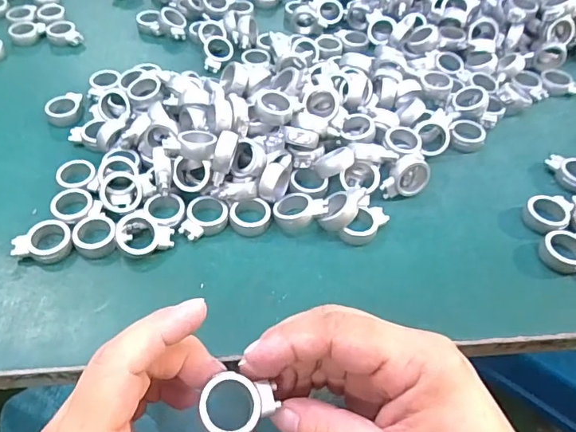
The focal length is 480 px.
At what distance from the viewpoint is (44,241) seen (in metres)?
0.280

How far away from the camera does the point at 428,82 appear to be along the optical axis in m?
0.380

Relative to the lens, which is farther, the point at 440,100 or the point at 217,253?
the point at 440,100

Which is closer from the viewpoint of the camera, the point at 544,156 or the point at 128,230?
the point at 128,230

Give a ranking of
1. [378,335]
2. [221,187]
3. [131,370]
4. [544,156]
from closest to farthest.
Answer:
[131,370] → [378,335] → [221,187] → [544,156]

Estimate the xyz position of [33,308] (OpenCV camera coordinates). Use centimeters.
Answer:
(-13.9, 5.1, 25.1)

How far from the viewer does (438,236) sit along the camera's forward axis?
12.18 inches

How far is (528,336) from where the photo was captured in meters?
0.269

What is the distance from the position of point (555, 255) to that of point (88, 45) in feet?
1.327

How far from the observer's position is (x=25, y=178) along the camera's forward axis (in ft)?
1.027

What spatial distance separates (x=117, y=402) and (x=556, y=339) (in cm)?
23.3

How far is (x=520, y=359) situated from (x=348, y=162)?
0.375m

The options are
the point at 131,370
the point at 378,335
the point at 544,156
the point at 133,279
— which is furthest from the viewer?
the point at 544,156

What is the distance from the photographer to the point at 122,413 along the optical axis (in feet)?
0.541

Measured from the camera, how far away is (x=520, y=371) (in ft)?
1.803

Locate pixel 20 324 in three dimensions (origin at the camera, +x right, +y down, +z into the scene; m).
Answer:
(-0.143, 0.058, 0.244)

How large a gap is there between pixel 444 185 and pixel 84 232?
24.0 centimetres

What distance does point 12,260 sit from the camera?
269mm

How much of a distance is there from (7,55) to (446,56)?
0.381 m

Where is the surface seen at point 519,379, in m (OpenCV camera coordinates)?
(0.256, 0.182, 0.552)

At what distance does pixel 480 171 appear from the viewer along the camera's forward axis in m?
0.349

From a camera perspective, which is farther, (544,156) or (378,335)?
(544,156)

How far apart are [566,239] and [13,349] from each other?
32.2 centimetres
